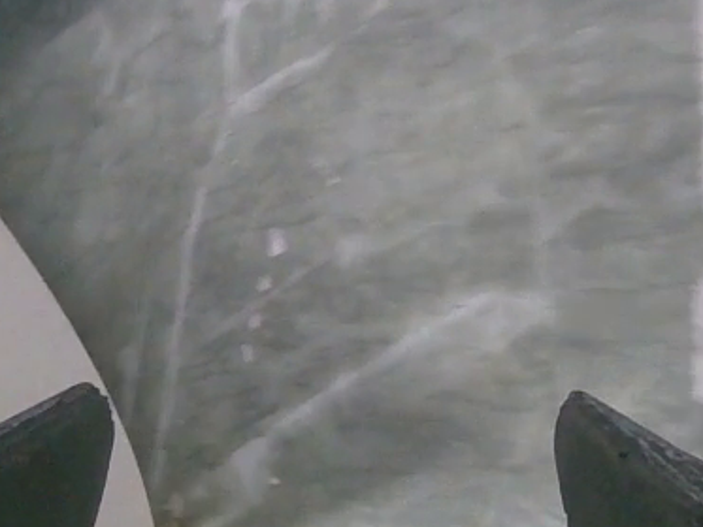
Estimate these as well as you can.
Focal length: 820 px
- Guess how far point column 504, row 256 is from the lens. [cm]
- It's about 18.7 cm away.
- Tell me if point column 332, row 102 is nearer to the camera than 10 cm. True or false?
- false
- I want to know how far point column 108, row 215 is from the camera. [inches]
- Point column 108, row 215 sits about 8.6 in away.
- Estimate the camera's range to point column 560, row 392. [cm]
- It's 18.8 cm away.
